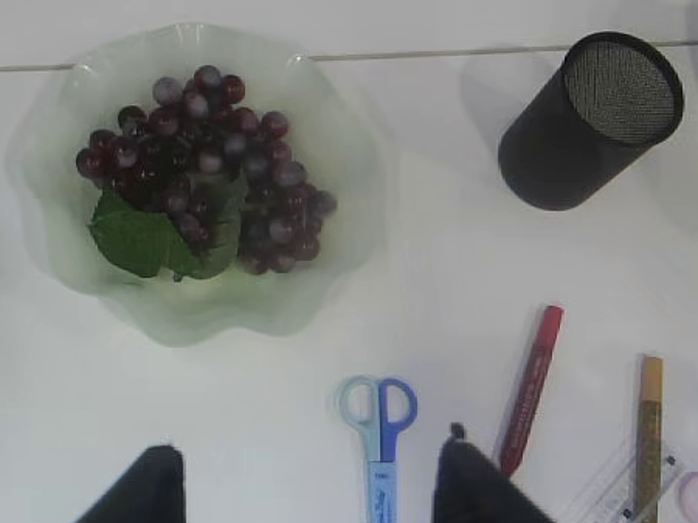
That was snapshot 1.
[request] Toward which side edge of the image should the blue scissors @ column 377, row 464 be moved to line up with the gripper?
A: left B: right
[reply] A
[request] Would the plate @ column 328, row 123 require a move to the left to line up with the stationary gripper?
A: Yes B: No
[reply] A
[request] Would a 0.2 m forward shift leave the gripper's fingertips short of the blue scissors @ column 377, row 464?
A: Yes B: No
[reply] A
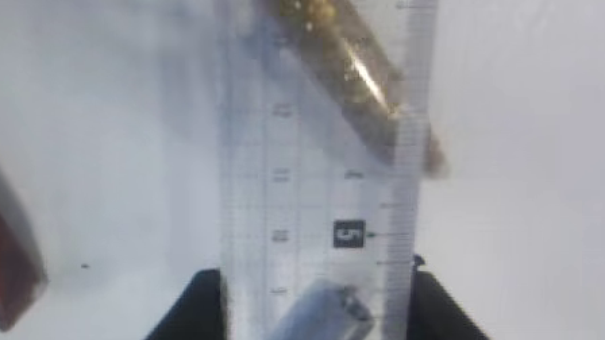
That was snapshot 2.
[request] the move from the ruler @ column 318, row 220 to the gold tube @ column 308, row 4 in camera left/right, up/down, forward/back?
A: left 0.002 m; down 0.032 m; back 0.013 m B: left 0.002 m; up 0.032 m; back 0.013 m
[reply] B
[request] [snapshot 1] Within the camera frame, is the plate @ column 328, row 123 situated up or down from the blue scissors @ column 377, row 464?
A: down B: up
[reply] B
